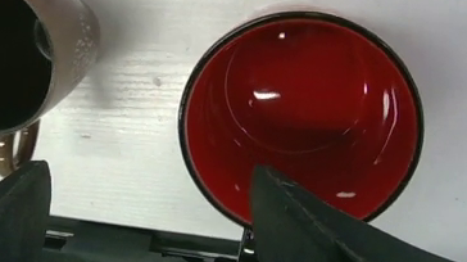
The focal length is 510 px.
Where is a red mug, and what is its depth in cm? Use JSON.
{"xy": [300, 120], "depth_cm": 26.6}
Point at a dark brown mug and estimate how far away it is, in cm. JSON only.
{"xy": [1, 55], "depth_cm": 26.3}
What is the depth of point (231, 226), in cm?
29.8
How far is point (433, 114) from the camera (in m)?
0.253
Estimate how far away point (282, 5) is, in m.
0.256
